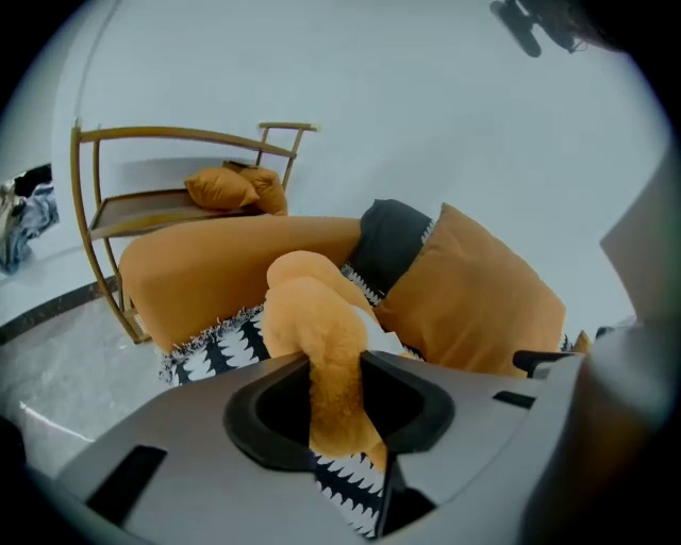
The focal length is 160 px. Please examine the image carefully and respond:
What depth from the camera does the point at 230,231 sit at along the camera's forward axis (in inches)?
7.99

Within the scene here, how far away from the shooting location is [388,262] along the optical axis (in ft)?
1.63

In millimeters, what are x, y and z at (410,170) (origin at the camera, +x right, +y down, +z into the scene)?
(256, -356, 464)

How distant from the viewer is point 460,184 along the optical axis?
0.39 metres

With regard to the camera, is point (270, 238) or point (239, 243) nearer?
point (239, 243)

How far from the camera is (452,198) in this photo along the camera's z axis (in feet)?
1.38

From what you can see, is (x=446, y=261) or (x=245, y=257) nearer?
(x=245, y=257)

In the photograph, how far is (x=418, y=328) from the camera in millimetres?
312

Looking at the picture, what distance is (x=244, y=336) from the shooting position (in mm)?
239

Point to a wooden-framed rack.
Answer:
(144,209)

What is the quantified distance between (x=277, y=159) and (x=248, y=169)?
271 millimetres

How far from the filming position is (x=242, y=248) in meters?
0.21

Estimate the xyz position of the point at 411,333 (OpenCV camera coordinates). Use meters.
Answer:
(0.167, 0.130, 0.322)

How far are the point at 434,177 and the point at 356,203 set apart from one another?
0.30 metres

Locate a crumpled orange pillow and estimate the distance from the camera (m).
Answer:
[234, 190], 0.353 m

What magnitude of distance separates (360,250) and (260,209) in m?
0.35

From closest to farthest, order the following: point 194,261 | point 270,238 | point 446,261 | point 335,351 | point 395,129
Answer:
point 335,351
point 194,261
point 270,238
point 446,261
point 395,129

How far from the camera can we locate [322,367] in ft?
0.27

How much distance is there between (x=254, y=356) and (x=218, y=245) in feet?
0.56
